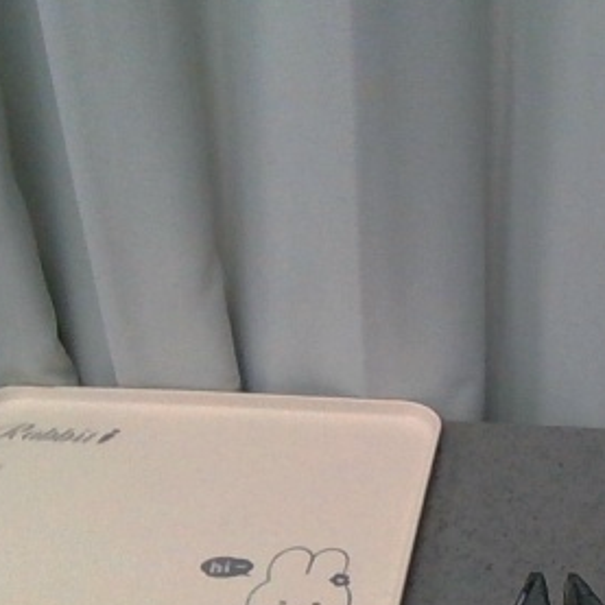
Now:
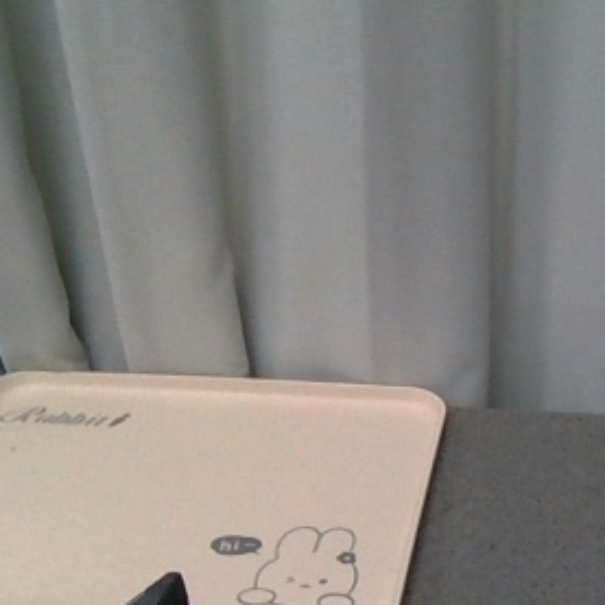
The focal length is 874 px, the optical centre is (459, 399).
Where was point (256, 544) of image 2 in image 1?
[247, 566]
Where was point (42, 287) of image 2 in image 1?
[29, 301]
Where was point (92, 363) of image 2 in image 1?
[81, 378]
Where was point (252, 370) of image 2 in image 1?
[243, 384]
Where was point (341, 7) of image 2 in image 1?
[332, 16]
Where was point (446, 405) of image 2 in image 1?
[441, 419]
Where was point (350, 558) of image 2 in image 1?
[343, 579]
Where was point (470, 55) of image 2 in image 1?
[464, 65]
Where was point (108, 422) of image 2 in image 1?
[96, 438]
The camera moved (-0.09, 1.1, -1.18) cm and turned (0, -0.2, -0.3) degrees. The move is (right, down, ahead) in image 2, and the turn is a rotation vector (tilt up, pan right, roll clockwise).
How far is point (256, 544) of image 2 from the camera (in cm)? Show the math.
In image 1: (247, 566)
Lens distortion: small
With the camera's turn undone = (247, 566) rotated by (0, 0.2, 0.3) degrees = (249, 565)
Parallax in y = 565 - 544 = 21 px
Pixels from centre = 565 - 399 = 166 px
Depth = (focal length · move down - pixels from centre · move ahead) / parallax = (874 · 1.1 - 166 · (-1.18)) / 21 = (961.4 - (-195.88)) / 21 = 1157.28 / 21 = 55.1 cm
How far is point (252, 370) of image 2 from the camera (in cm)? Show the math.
In image 1: (243, 384)
Lens distortion: small
With the camera's turn undone = (243, 384) rotated by (0, 0.2, 0.3) degrees = (246, 383)
Parallax in y = 383 - 370 = 13 px
Pixels from centre = 383 - 399 = -16 px
Depth = (focal length · move down - pixels from centre · move ahead) / parallax = (874 · 1.1 - (-16) · (-1.18)) / 13 = (961.4 - 18.88) / 13 = 942.52 / 13 = 72.5 cm
